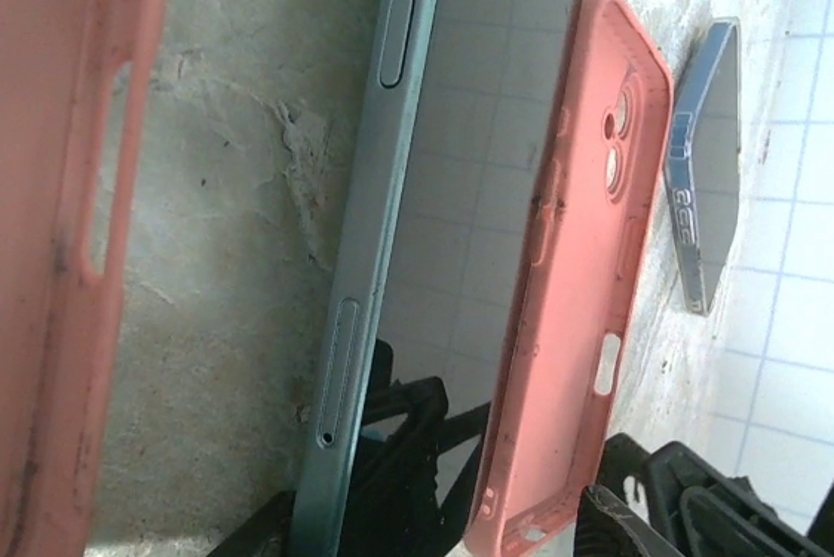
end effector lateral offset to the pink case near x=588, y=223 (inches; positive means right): +1.7
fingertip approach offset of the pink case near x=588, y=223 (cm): 9.7
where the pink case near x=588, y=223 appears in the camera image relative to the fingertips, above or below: above
